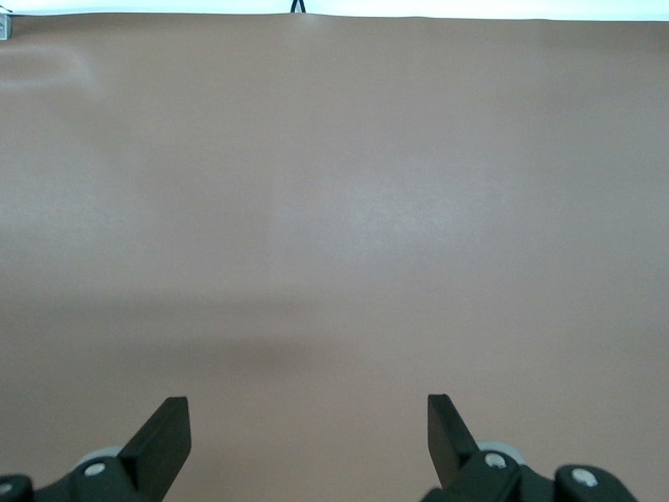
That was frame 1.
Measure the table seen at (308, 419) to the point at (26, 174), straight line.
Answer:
Around 0.586 m.
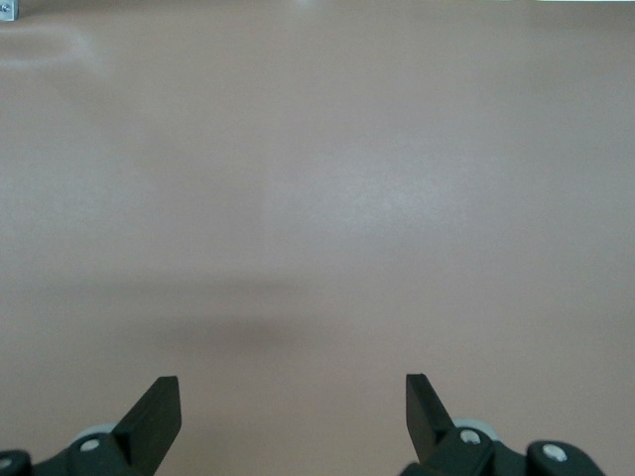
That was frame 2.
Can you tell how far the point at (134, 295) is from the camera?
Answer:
Around 0.632 m.
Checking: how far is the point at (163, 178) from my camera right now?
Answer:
Around 0.626 m.
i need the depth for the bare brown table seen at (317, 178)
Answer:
Around 0.626 m.
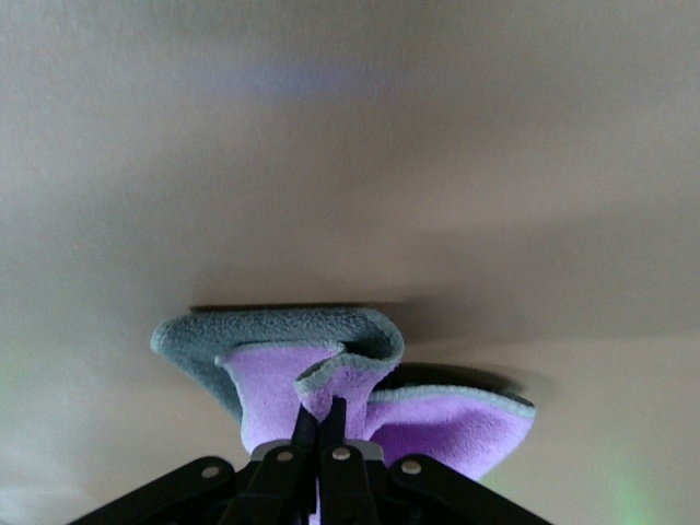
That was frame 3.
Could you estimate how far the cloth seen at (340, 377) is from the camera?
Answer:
Around 0.147 m.
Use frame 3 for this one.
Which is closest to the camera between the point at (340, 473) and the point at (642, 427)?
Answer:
The point at (340, 473).
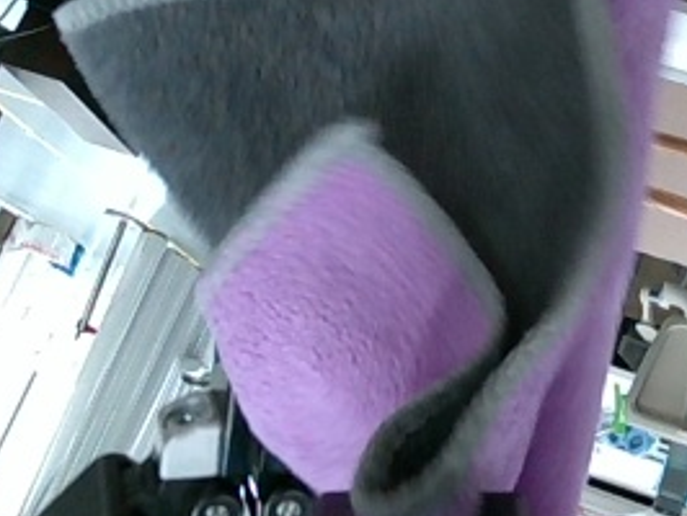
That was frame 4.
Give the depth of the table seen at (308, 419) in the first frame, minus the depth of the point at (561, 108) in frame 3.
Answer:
0.538 m.
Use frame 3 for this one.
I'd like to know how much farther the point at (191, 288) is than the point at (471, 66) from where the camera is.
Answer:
Around 0.073 m.
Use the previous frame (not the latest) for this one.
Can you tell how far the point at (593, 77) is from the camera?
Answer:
Around 0.095 m.
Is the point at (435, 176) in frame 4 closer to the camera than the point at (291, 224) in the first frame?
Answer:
Yes.
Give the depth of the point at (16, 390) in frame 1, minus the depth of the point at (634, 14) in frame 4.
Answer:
0.460 m.
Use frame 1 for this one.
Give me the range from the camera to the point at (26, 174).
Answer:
Around 0.625 m.
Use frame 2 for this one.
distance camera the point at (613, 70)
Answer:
Around 0.625 m.
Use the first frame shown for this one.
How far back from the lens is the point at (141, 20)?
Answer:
Around 0.628 m.
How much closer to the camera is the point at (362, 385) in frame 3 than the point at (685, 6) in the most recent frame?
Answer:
0.488 m.
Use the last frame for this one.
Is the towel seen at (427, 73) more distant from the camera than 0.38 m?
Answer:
No.
